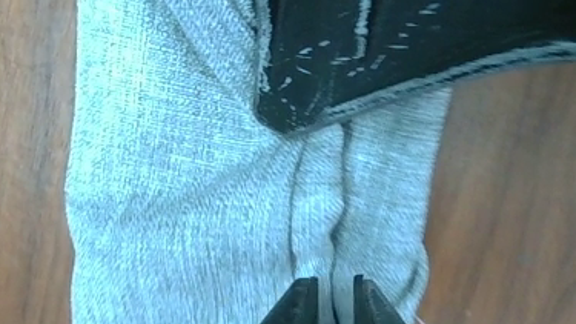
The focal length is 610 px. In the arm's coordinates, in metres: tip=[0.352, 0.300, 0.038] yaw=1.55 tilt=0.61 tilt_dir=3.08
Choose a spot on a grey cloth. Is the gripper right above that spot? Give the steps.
Grey cloth: at (198, 209)
Spot straight below the gripper: (333, 279)
Offset right in the image ≈ -0.032 m
Offset up in the image ≈ 0.020 m
Image right, in the arm's axes = (cos(yaw), sin(yaw)) = (cos(1.55), sin(1.55)) = (0.021, 1.000)
Image up, in the arm's axes = (-sin(yaw), cos(yaw)) = (-1.000, 0.021)
Move = offset right × image right + offset up × image up = -0.032 × (0.021, 1.000) + 0.020 × (-1.000, 0.021) = (-0.021, -0.032) m
New position = tip + move = (0.352, 0.300) + (-0.021, -0.032) = (0.331, 0.268) m
Distance to move = √((-0.021)² + (-0.032)²) = 0.038 m
Lined up (within 0.02 m)? 0.038 ≥ 0.02, so no
